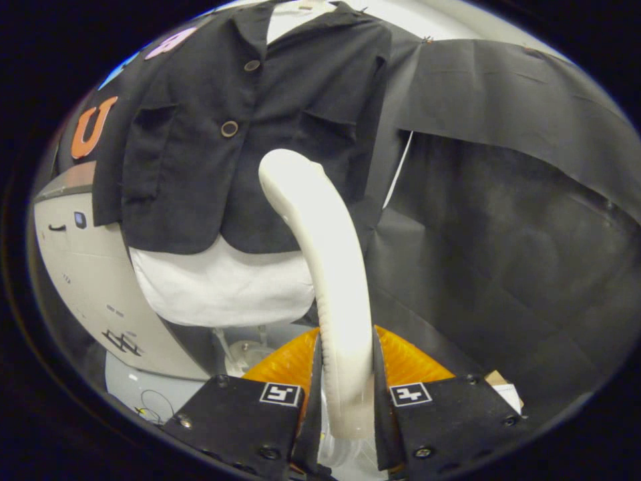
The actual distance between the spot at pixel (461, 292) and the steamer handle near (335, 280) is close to 73.3 centimetres.
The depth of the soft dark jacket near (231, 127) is 23.3 centimetres.
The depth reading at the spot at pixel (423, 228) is 76.7 centimetres.
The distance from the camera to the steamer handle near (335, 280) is 11.3 centimetres.
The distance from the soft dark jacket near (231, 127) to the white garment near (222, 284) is 26.7 centimetres.
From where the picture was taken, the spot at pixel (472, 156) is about 52.1 centimetres away.
